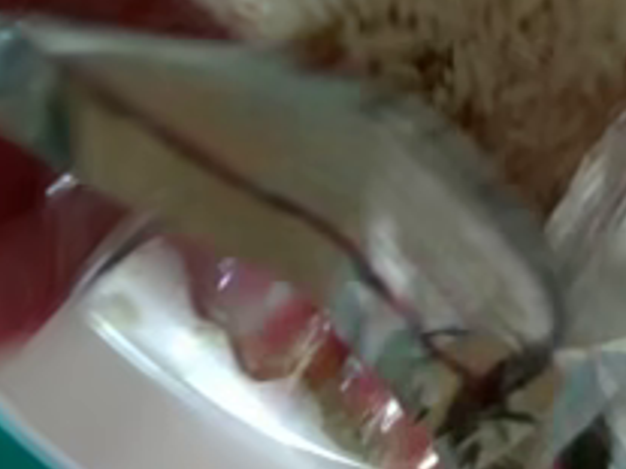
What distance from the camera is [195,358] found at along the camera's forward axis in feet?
0.595

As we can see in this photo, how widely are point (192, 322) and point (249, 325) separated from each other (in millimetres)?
14

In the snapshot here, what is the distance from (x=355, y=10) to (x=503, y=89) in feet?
0.070

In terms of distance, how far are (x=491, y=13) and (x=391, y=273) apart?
0.035 m

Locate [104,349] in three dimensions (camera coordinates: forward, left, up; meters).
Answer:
(0.185, 0.035, -0.020)

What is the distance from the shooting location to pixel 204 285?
0.165m

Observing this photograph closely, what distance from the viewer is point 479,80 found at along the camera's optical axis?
0.123m

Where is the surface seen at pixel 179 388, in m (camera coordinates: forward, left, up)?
(0.187, 0.022, -0.027)

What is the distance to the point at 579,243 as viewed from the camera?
0.398ft

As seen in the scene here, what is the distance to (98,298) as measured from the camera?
18.2 centimetres

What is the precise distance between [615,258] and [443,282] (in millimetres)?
25

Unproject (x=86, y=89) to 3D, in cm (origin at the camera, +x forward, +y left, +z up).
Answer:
(11.5, 2.4, 1.6)

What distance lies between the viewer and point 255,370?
0.173 metres

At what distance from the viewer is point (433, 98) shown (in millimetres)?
125

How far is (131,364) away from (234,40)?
0.076 metres

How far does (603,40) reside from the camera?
117 millimetres

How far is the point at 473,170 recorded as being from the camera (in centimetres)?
12.2
